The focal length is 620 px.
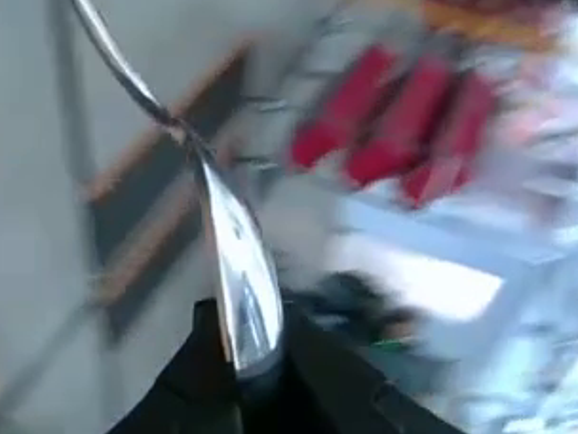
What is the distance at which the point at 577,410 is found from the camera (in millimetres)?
3916

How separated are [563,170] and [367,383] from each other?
11.287 feet

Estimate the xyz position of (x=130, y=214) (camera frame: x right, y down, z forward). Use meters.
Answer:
(-0.641, -0.011, 2.401)

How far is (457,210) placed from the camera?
3391 millimetres

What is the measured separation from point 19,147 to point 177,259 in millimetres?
1478

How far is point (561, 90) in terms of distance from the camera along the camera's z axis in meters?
3.375

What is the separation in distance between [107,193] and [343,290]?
7.231ft

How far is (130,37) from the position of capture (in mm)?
1991

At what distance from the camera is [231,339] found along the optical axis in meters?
0.083

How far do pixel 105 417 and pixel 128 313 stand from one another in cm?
57.3

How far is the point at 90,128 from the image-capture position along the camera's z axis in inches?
76.52

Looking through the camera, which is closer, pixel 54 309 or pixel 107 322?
pixel 54 309

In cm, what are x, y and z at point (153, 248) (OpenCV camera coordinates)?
(-61.5, 14.1, 270.1)

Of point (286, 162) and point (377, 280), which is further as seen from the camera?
point (377, 280)

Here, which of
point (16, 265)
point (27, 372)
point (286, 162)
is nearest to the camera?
point (16, 265)

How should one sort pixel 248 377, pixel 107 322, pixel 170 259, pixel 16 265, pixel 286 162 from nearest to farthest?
1. pixel 248 377
2. pixel 16 265
3. pixel 107 322
4. pixel 170 259
5. pixel 286 162

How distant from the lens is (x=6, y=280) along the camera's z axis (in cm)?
177.3

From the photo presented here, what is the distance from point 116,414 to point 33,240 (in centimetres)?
142.9

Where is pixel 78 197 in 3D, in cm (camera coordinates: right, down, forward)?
(-71.6, -6.8, 200.9)

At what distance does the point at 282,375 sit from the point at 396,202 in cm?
332.0

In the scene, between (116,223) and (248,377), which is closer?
(248,377)

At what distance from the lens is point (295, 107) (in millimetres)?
3419

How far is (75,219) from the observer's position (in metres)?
2.027
